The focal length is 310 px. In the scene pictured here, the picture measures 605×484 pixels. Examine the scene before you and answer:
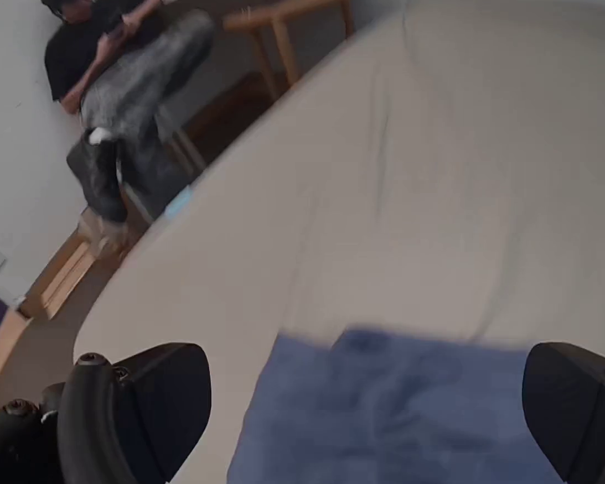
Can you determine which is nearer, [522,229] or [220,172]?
[522,229]

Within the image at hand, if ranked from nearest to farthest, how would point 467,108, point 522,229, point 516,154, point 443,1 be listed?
point 522,229
point 516,154
point 467,108
point 443,1

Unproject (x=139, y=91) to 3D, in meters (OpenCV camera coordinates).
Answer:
(-0.428, -0.354, 0.675)

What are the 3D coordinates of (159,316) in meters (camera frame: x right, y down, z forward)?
(-0.166, 0.088, 0.341)

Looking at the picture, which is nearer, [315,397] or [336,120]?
[315,397]

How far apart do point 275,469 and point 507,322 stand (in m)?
0.225

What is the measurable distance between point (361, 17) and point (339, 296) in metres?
1.387

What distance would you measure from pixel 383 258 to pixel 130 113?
716 millimetres

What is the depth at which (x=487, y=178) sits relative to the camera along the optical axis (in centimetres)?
32.3

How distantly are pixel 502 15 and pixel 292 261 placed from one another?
986 mm

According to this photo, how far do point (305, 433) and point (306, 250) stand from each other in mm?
185

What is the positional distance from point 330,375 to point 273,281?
12.0 cm

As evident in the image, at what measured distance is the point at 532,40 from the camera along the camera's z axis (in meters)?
0.515

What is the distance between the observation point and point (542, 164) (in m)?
0.307

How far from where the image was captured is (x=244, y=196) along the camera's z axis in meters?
0.422

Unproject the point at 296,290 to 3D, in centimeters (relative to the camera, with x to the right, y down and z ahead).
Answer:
(-0.7, 4.8, 31.3)

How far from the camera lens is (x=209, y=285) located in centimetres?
34.8

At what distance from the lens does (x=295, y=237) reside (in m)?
0.354

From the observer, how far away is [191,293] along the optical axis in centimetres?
34.8

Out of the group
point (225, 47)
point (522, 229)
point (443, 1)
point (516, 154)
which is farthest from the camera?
point (225, 47)

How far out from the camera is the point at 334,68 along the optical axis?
60.9 cm

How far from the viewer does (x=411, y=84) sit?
1.608 feet

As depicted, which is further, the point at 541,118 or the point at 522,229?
the point at 541,118
